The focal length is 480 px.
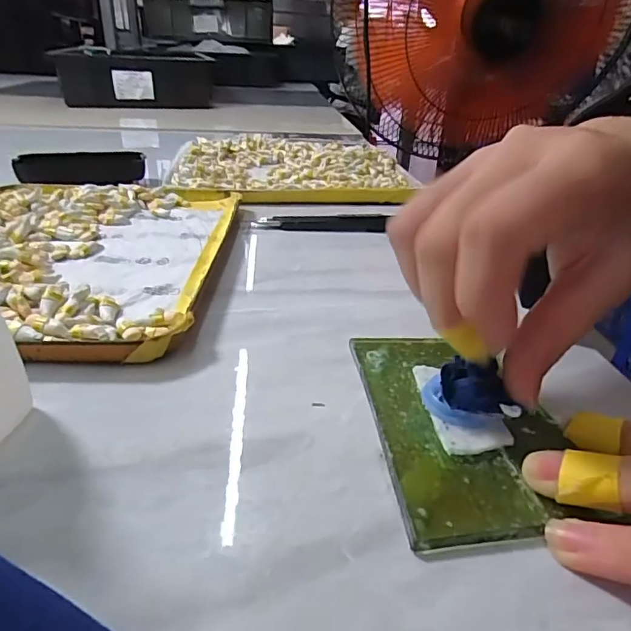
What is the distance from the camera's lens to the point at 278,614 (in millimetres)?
117

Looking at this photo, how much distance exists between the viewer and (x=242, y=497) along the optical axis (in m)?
0.148

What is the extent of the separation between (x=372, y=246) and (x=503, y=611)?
260 millimetres

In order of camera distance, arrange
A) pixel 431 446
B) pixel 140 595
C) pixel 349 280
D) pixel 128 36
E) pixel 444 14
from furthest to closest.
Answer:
1. pixel 128 36
2. pixel 444 14
3. pixel 349 280
4. pixel 431 446
5. pixel 140 595

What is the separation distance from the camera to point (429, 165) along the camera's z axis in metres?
0.902

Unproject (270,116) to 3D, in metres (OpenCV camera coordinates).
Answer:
(-0.102, -0.448, 1.082)

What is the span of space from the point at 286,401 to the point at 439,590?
0.287 feet

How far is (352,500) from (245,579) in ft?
0.130

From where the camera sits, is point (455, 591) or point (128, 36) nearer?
point (455, 591)

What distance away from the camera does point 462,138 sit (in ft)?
2.759

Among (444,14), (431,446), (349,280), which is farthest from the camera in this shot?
(444,14)

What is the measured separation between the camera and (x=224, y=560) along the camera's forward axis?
12.9cm

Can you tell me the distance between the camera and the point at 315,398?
192mm

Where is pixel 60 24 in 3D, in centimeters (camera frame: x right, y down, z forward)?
(-78.9, -90.2, 148.9)

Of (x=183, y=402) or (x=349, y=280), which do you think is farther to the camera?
(x=349, y=280)

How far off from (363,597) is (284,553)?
0.024m

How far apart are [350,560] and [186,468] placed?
0.197 ft

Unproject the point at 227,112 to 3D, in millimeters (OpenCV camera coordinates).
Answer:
(-189, -437, 1033)

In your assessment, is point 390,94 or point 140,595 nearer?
point 140,595

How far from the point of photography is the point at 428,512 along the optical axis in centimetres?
13.9

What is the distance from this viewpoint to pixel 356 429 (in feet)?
0.578

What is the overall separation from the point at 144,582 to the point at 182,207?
1.065 feet

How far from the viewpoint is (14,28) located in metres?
1.451
